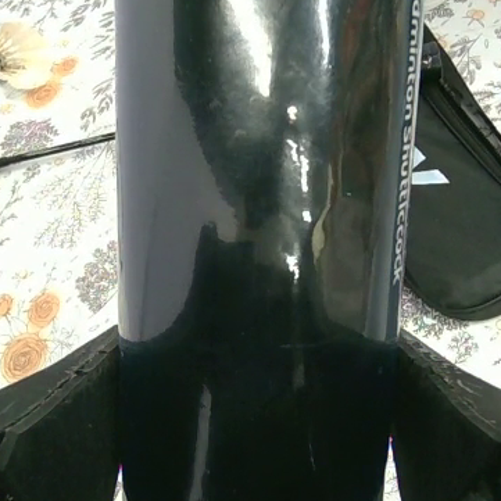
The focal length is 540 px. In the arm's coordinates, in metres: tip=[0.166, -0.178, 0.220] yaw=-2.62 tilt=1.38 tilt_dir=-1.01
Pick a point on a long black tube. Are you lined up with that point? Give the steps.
Long black tube: pixel (267, 60)
Going straight down, the gripper lands at: (257, 340)
Offset right in the image ≈ 0.018 m
Offset up in the image ≈ 0.020 m
Image right, in the arm's axes = (cos(yaw), sin(yaw)) = (cos(-2.62), sin(-2.62)) = (-0.867, -0.498)
Image up, in the arm's axes = (-sin(yaw), cos(yaw)) = (0.498, -0.867)
Move = offset right × image right + offset up × image up = 0.018 × (-0.867, -0.498) + 0.020 × (0.498, -0.867) = (-0.006, -0.026) m
Target = tip + move = (0.166, -0.178) + (-0.006, -0.026) = (0.160, -0.204) m
Length of the move = √((-0.006)² + (-0.026)²) = 0.027 m
Lined up (within 0.02 m)? 0.027 ≥ 0.02, so no
